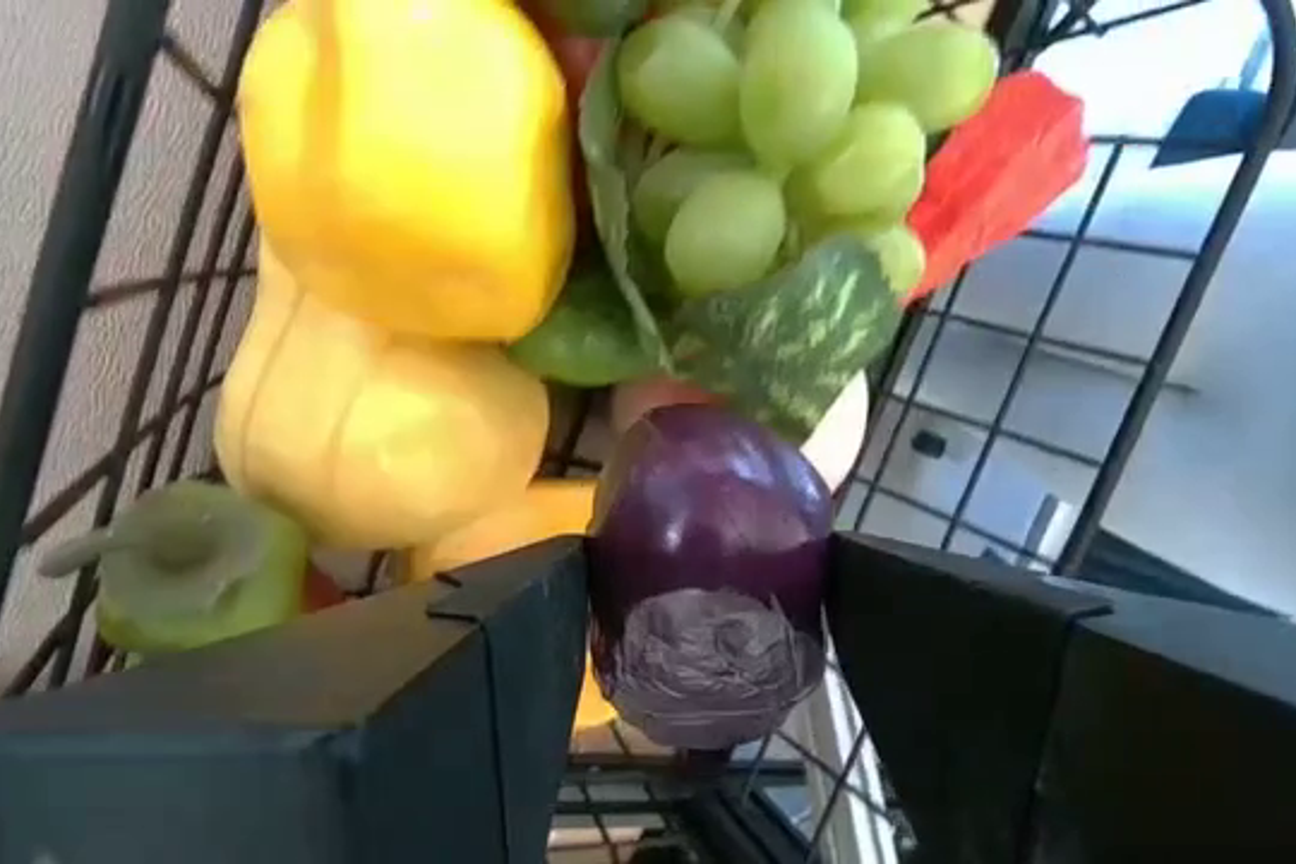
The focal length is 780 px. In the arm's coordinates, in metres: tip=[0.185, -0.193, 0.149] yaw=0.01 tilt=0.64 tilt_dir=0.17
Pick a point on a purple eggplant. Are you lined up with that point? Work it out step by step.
Purple eggplant: pixel (711, 512)
Going straight down, the gripper lands at: (701, 574)
Offset right in the picture ≈ -0.006 m
Offset up in the picture ≈ 0.013 m
Picture right, in the arm's axes = (cos(yaw), sin(yaw)) = (cos(0.01), sin(0.01)) = (1.000, 0.010)
Picture up, in the arm's axes = (-sin(yaw), cos(yaw)) = (-0.010, 1.000)
Move = offset right * picture right + offset up * picture up = -0.006 * (1.000, 0.010) + 0.013 * (-0.010, 1.000) = (-0.006, 0.013) m
Target = tip + move = (0.185, -0.193) + (-0.006, 0.013) = (0.179, -0.180) m
Distance to move = sqrt((-0.006)^2 + 0.013^2) = 0.014 m
Lined up (within 0.02 m)? 0.014 < 0.02, so yes
